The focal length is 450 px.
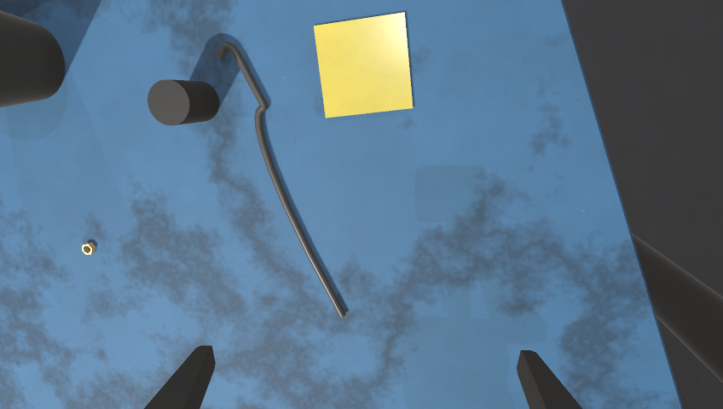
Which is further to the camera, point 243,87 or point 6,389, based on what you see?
point 6,389

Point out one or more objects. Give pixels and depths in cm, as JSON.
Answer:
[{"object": "cylinder", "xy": [182, 101], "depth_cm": 31.6}, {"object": "nut", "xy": [87, 250], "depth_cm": 41.1}, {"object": "tile", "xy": [364, 66], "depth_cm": 33.4}]

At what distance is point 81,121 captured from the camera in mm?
382

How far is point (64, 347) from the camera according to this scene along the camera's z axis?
44.4 centimetres

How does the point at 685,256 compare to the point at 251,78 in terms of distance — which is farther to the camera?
the point at 685,256

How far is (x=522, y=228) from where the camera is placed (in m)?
0.348

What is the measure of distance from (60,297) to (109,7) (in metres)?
0.272

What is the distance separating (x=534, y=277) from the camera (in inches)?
14.00

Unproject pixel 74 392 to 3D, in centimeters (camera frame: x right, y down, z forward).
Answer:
(-29.2, 19.1, 45.6)

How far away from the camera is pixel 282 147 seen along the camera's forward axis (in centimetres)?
36.1

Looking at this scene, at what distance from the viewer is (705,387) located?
4.242 ft

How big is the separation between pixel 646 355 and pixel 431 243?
0.632 ft

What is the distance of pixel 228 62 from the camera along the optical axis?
1.153ft

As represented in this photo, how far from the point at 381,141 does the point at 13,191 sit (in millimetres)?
341

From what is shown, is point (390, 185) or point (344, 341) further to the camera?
point (344, 341)

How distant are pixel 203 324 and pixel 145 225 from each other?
0.104m

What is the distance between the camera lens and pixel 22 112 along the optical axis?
38.9 cm

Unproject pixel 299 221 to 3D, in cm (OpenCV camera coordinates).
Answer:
(-5.2, 1.5, 37.4)
